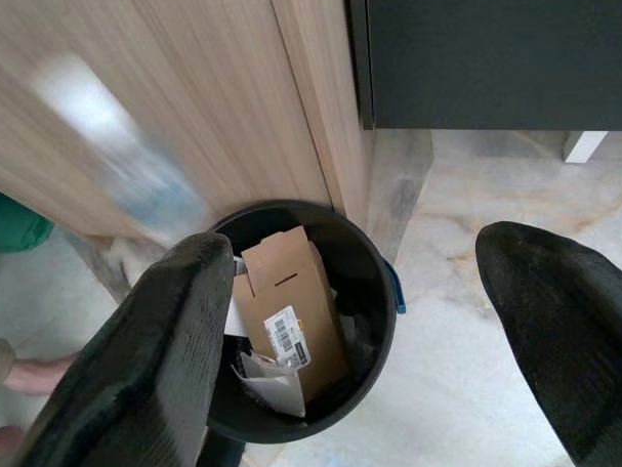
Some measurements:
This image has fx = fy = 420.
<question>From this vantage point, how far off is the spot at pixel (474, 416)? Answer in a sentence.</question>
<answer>Seen from the camera, the spot at pixel (474, 416) lies at a depth of 26.7 in.</answer>
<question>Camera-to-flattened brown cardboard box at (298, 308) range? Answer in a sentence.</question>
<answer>The flattened brown cardboard box at (298, 308) sits 24.7 in from the camera.</answer>
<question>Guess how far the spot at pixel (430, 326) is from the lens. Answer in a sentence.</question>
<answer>The image puts the spot at pixel (430, 326) at a depth of 29.6 in.</answer>
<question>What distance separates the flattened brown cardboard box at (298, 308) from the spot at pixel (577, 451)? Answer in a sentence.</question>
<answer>The distance separating the flattened brown cardboard box at (298, 308) and the spot at pixel (577, 451) is roughly 22.3 in.</answer>
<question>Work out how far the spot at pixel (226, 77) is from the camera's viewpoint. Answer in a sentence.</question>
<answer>Measured from the camera, the spot at pixel (226, 77) is 14.0 in away.</answer>
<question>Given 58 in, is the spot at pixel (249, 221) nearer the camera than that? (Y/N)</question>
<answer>Y</answer>
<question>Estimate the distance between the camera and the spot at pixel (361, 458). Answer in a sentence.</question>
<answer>Relative to the camera, the spot at pixel (361, 458) sits at a depth of 27.0 in.</answer>
